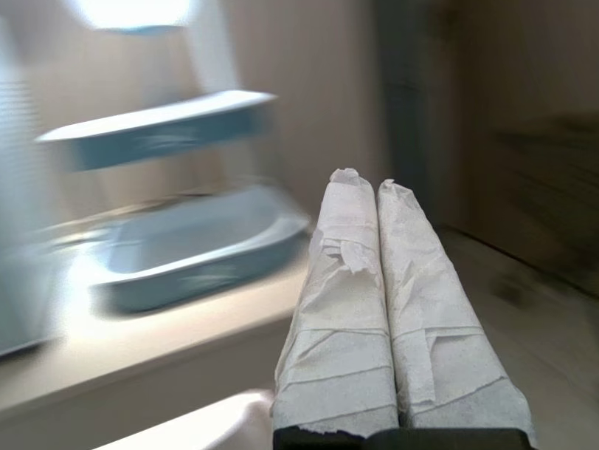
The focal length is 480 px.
What depth would a depth sensor at the camera report for the spot at pixel column 464, row 97? Tell me briefly. -> 2.32 meters.
Relative to the camera, is the spot at pixel column 593, row 437 nearer than the spot at pixel column 151, row 189? Reply YES or NO. -> NO
Looking at this photo, what's the depth of the spot at pixel column 490, row 263? Answer in a sentence. -> I'd say 2.28 meters.
